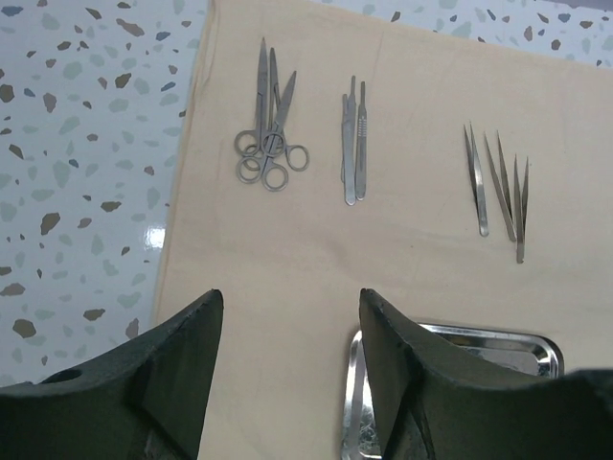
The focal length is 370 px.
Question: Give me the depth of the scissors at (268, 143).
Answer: The scissors at (268, 143) is at a depth of 0.400 m.

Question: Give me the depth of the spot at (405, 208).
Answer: The spot at (405, 208) is at a depth of 0.416 m.

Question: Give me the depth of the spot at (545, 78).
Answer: The spot at (545, 78) is at a depth of 0.463 m.

